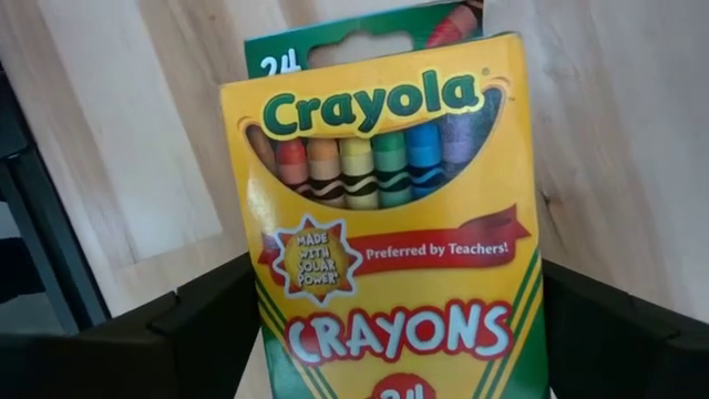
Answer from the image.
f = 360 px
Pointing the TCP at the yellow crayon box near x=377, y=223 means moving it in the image up.
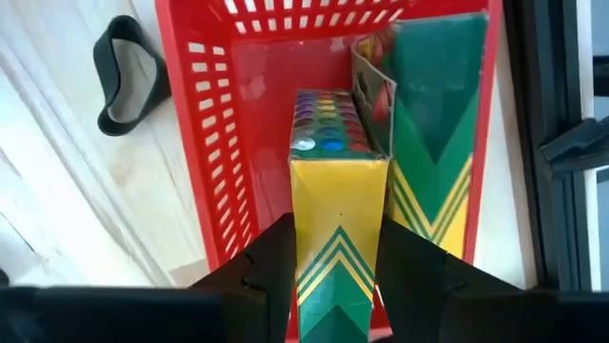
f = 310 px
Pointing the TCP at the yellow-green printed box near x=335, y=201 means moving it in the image up.
